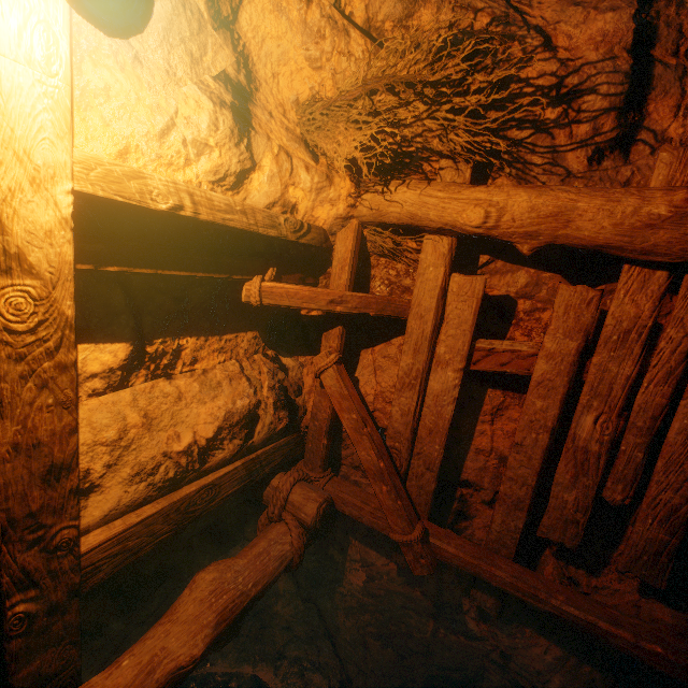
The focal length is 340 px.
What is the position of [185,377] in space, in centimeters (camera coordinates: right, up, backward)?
(-113, -24, -245)

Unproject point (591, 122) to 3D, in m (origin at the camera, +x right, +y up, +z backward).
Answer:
(1.75, 1.56, -2.42)

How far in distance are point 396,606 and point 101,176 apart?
423 cm

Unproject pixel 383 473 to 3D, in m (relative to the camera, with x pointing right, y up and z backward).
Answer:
(0.31, -1.03, -2.75)

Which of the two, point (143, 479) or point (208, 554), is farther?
point (208, 554)

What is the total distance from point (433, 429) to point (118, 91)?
2.92m

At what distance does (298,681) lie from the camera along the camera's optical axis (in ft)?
13.7

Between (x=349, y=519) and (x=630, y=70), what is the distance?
4.30 meters

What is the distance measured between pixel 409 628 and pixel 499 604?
4.10 feet

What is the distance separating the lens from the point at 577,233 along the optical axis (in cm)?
202

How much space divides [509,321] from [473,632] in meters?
2.82

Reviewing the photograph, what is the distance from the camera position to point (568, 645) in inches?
109

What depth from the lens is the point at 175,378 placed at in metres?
2.40

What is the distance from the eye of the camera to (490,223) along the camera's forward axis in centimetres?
219

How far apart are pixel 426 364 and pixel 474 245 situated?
1.08m

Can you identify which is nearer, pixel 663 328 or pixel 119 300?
pixel 119 300

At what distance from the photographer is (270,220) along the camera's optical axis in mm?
2262

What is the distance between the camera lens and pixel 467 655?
3.23m

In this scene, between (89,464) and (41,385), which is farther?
(89,464)

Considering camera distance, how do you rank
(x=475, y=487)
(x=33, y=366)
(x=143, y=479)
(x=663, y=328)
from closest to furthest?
1. (x=33, y=366)
2. (x=143, y=479)
3. (x=663, y=328)
4. (x=475, y=487)

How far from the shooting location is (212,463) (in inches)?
97.5

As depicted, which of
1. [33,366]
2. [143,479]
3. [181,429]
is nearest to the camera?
[33,366]

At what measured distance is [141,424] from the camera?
2.09 metres
